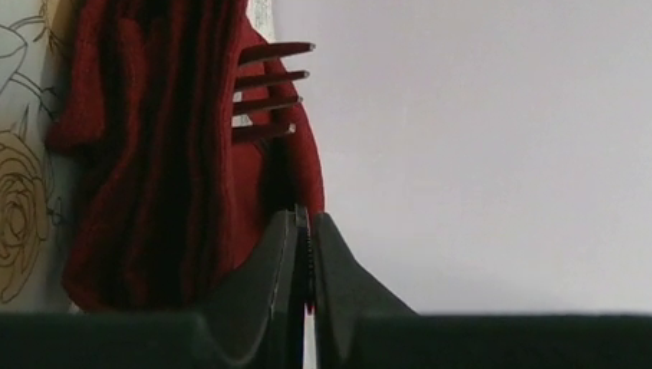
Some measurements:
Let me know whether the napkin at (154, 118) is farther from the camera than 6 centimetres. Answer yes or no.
yes
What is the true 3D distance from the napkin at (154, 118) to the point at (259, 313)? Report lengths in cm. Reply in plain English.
The distance separating the napkin at (154, 118) and the point at (259, 313) is roughly 4.8 centimetres.
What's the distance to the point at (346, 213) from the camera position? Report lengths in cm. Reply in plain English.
The distance from the camera to the point at (346, 213) comes out to 54.8 centimetres.
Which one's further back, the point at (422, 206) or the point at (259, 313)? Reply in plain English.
In this photo, of the point at (422, 206) and the point at (259, 313), the more distant one is the point at (422, 206).
